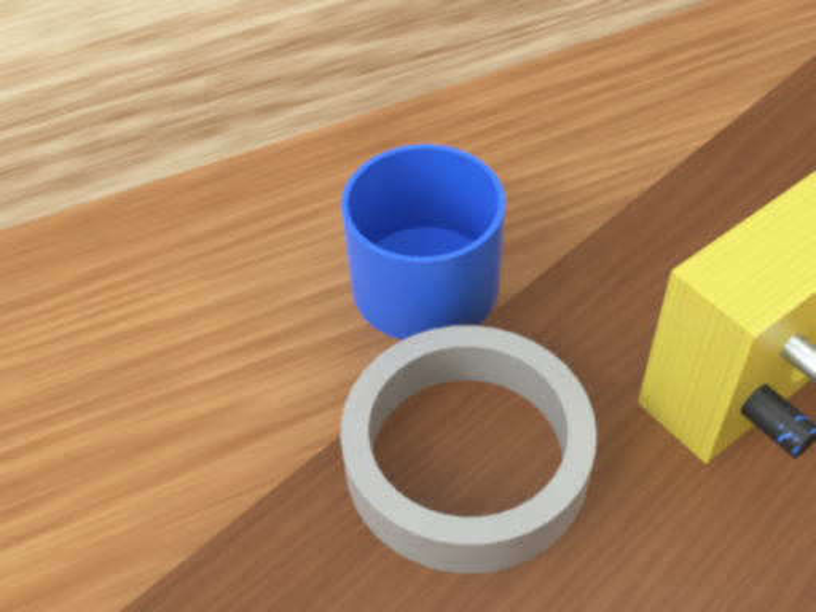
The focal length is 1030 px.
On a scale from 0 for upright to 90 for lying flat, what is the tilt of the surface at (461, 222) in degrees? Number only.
1
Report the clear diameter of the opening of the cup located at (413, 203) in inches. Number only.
2.5
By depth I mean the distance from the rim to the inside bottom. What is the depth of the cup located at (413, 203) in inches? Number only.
2.0
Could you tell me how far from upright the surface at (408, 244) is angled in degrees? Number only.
90
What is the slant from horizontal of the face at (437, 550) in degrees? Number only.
90
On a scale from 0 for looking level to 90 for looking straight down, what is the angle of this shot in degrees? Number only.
51
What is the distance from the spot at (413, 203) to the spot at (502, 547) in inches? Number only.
6.9
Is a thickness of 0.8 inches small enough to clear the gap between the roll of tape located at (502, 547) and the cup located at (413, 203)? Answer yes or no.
no
